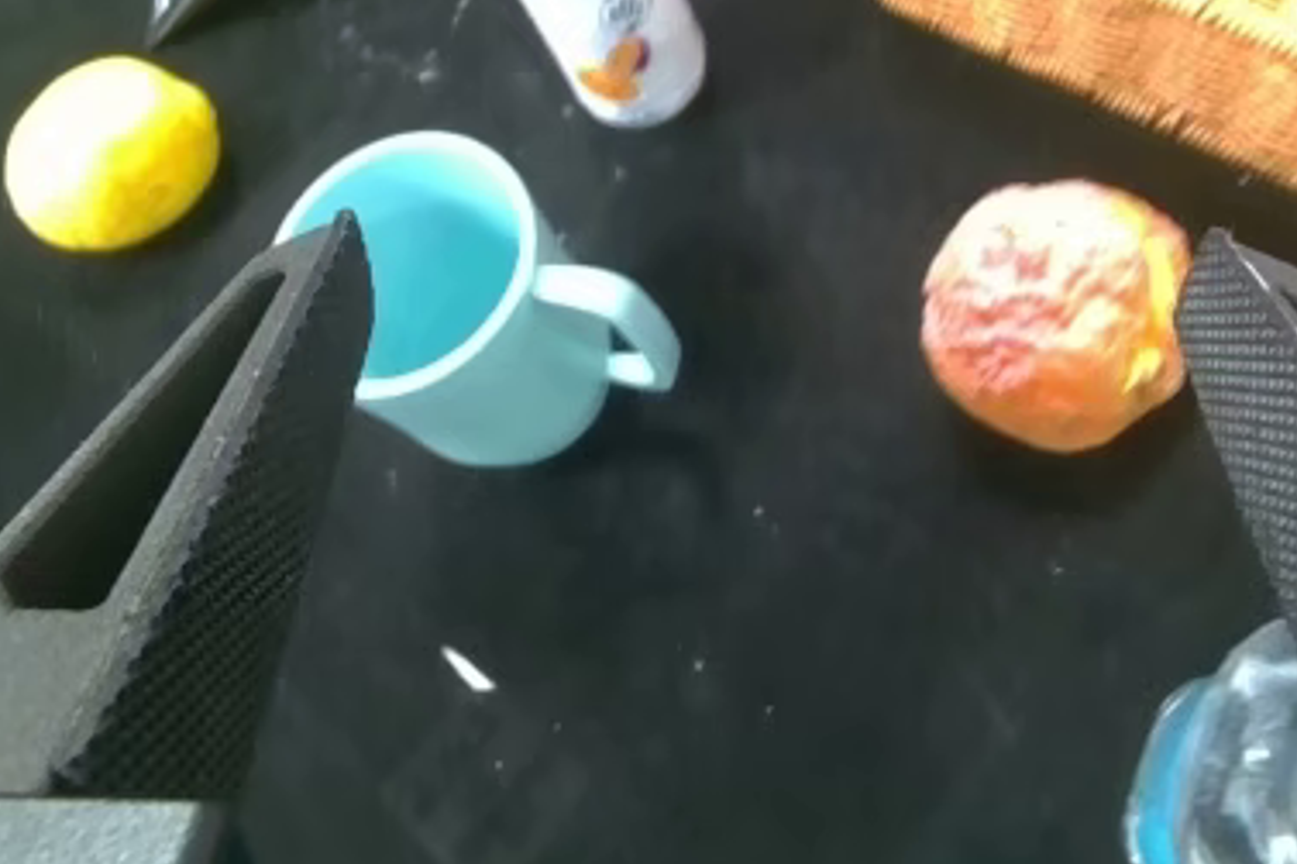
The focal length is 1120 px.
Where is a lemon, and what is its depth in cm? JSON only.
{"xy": [115, 135], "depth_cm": 41.6}
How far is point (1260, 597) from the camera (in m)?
0.299
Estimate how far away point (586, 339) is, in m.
0.330
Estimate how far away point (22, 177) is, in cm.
42.4
